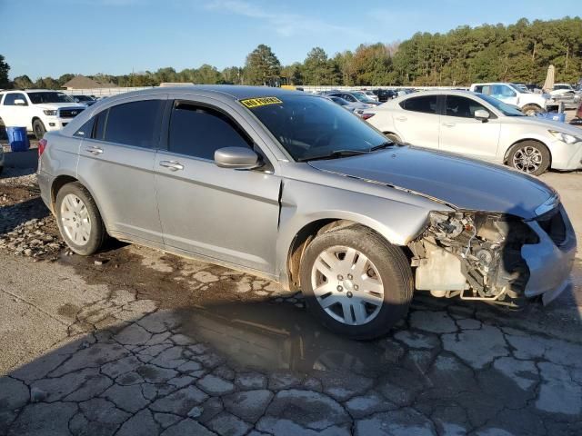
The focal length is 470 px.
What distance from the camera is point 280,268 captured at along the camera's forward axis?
348 centimetres

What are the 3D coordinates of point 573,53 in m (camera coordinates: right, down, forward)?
(43.71, -25.55, 72.44)

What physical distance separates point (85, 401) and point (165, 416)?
504 mm

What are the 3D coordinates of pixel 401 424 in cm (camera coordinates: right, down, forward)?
(58, 108, 244)

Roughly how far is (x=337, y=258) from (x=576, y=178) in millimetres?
7671

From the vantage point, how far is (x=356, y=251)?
3105 mm

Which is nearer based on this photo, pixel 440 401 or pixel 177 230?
pixel 440 401

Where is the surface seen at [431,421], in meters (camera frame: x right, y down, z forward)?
(0.74, 1.07, 2.45)

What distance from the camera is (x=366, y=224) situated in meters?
3.03

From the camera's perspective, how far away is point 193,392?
2.71 meters

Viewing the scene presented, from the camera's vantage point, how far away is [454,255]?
3.04m

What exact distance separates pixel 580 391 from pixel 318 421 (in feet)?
4.99

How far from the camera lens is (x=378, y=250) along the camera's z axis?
118 inches

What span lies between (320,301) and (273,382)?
0.73 m

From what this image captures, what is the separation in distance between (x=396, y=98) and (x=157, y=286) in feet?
25.2

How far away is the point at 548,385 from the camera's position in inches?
108

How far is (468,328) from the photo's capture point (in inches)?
135

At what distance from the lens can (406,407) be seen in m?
2.57

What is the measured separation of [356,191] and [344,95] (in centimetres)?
2731

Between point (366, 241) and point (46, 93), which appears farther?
point (46, 93)

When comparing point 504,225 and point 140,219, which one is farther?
point 140,219

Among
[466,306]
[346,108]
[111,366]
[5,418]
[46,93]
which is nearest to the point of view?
[5,418]

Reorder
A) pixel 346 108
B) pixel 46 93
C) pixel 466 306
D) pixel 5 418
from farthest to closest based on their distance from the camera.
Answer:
1. pixel 46 93
2. pixel 346 108
3. pixel 466 306
4. pixel 5 418
